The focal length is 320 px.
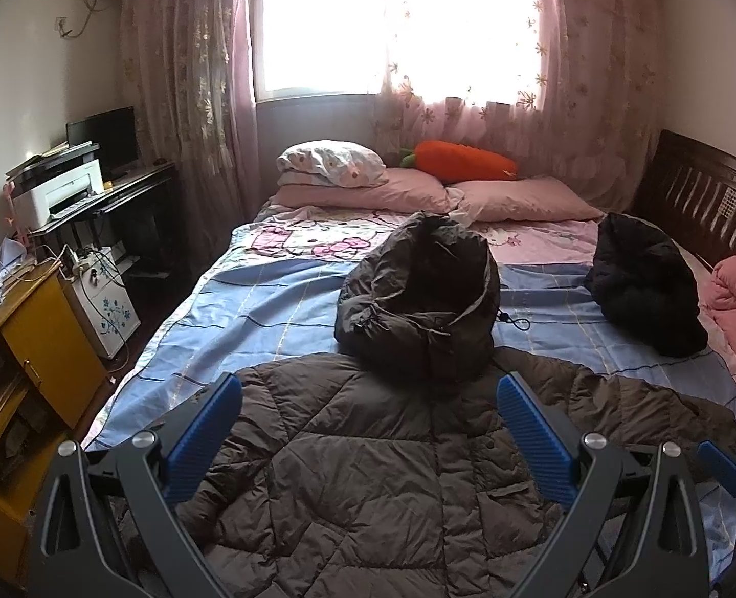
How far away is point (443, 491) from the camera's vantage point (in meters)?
0.31

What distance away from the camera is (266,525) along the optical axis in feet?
0.86

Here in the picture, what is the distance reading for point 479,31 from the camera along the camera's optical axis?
0.93 meters

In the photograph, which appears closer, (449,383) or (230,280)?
(449,383)

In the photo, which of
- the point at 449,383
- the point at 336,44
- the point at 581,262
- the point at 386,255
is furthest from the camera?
the point at 336,44

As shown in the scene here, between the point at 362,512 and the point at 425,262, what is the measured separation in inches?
17.54

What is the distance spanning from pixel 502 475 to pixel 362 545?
0.604 ft

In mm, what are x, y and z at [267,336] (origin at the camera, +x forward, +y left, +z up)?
(560, 188, -72)

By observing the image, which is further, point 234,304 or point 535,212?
point 535,212

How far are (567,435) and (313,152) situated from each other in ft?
3.91

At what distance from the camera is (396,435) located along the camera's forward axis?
37.2 centimetres

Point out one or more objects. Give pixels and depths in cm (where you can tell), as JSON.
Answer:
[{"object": "large brown quilted hooded jacket", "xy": [369, 472], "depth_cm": 32.7}, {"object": "bed", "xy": [266, 308], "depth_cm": 61.8}, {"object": "carrot plush", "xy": [466, 162], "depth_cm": 118.1}, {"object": "yellow cabinet", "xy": [21, 359]}]

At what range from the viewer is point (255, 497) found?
28.9 centimetres

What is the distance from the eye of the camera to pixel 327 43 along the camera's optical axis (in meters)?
1.08

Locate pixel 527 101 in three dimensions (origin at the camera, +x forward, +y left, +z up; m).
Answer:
(1.082, -0.735, 0.899)

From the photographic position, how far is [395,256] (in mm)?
572

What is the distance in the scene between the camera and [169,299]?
1461 millimetres

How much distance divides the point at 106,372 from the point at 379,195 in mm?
1352
